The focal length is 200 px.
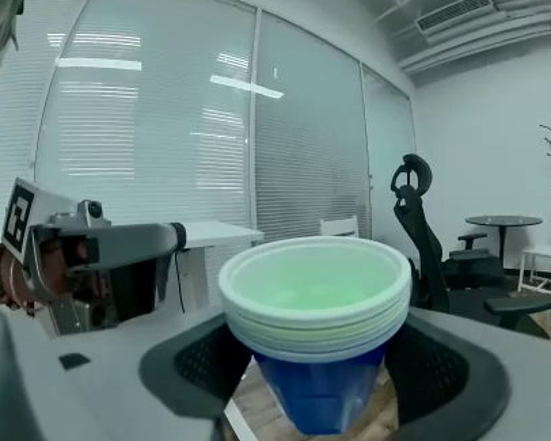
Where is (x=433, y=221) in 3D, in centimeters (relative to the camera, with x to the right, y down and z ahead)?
(192.7, 4.8, 202.9)

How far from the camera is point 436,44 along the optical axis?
136.6 cm

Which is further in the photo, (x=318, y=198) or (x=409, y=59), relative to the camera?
(x=409, y=59)

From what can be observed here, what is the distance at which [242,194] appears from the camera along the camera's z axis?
1.13 metres

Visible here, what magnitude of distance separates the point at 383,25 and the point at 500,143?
2.11 metres

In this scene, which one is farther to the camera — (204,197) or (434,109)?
(434,109)

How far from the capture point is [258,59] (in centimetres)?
108.5

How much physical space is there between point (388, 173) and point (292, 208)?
1.18 meters

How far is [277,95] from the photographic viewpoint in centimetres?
116.8

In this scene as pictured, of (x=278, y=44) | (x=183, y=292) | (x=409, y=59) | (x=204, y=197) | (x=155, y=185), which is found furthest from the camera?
(x=409, y=59)

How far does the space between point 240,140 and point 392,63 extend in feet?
7.47

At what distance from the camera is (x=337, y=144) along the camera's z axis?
142.0cm

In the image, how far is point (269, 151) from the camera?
1.17 m

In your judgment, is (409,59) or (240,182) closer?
(240,182)

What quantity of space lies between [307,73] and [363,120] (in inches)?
25.80

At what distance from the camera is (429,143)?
78.15 inches

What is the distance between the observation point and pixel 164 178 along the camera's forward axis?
37.07 inches

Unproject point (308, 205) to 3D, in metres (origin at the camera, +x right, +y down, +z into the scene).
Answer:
(0.216, -0.098, 1.322)

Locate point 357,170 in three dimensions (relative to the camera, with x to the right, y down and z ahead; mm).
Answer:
(663, -412, 1532)

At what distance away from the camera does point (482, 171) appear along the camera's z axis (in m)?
1.50

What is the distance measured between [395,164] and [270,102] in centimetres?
145.2

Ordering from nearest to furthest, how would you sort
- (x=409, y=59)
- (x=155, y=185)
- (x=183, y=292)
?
(x=183, y=292) → (x=155, y=185) → (x=409, y=59)

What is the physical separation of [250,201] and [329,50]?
4.732ft
